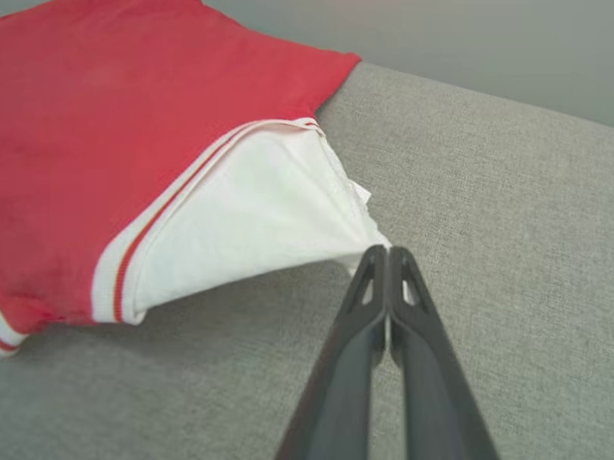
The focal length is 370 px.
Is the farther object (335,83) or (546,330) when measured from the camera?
(335,83)

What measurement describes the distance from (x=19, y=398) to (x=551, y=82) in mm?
518

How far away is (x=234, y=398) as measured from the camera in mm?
163

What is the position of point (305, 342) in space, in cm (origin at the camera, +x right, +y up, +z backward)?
(0.0, -5.1, -17.3)

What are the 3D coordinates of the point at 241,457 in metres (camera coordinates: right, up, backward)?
(-0.025, -0.088, -0.152)

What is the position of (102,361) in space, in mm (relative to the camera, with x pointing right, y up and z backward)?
(-85, -56, -174)

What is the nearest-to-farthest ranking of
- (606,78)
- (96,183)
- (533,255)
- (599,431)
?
(599,431), (533,255), (96,183), (606,78)

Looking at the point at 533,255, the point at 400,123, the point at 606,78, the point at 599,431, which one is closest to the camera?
the point at 599,431

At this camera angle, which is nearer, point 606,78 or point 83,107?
point 83,107

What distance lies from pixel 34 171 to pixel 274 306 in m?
0.156

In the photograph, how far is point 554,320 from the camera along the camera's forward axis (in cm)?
17.1

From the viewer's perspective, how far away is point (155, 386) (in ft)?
0.550

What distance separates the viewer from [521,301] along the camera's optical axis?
17.7 cm

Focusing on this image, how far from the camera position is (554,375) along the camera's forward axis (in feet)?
0.514

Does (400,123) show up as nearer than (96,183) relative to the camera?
No

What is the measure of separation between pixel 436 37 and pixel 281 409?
440 millimetres

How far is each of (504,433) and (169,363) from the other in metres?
0.145

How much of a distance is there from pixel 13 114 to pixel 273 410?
0.809 ft

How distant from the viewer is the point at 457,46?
41.9cm

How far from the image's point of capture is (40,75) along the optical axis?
11.28 inches

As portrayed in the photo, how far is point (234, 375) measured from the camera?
167 mm

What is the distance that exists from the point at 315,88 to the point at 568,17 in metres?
0.292

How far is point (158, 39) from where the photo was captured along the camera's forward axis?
12.30 inches
